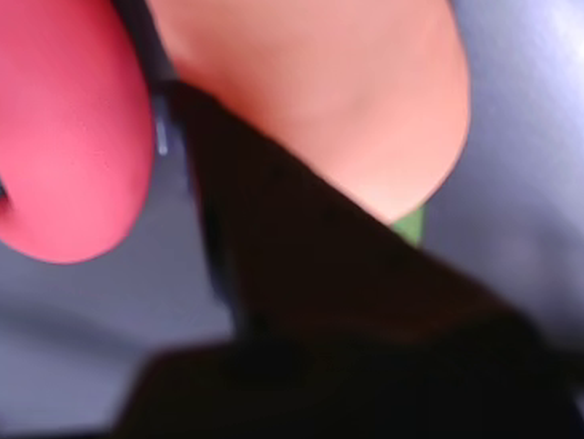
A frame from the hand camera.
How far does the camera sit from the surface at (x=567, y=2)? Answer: 0.124 meters
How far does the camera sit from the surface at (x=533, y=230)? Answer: 0.183 meters
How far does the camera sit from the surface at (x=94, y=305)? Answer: 0.239 meters
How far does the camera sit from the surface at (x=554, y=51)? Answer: 0.134 meters
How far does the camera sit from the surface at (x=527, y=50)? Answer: 0.134 meters
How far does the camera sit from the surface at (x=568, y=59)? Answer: 0.135 meters
